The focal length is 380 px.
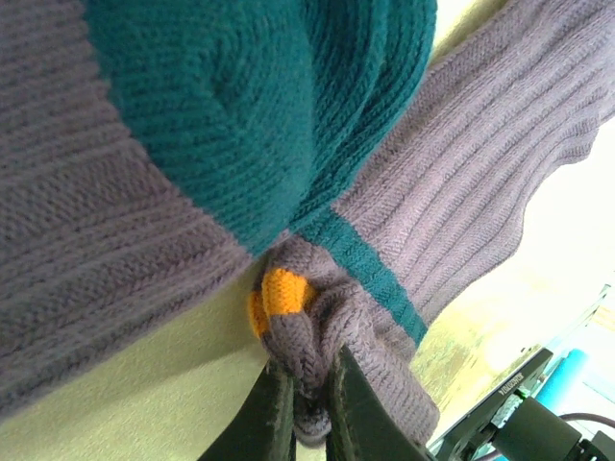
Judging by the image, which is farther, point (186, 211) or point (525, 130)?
point (525, 130)

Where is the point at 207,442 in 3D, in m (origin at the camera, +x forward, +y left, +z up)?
(0.107, 0.028, -0.062)

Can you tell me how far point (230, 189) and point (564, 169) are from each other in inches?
7.69

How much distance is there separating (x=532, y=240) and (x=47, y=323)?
0.744 ft

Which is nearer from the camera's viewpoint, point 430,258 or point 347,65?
point 347,65

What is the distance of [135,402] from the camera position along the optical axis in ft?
0.275

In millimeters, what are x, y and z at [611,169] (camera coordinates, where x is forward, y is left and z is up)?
(246, -205, 39)

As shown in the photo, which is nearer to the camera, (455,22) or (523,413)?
(455,22)

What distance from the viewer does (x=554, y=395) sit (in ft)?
1.685

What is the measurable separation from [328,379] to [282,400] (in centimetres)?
1.6

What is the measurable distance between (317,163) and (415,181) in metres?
0.040

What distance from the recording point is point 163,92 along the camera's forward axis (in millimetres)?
51

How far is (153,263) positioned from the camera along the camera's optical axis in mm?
63

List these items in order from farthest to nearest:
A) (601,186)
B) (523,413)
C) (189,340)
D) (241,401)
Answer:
(523,413), (601,186), (241,401), (189,340)

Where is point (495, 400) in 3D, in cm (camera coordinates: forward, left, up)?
(34.1, -17.6, -15.9)

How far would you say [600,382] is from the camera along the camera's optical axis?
1.848 feet

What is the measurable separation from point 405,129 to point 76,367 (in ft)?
0.296

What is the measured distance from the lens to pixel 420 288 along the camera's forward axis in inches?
5.14

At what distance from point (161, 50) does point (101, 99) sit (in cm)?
1.0

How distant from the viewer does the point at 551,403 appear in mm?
511

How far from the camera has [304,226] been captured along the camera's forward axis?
0.085 m

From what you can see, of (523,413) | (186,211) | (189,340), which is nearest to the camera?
(186,211)

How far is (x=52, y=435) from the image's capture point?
74 millimetres
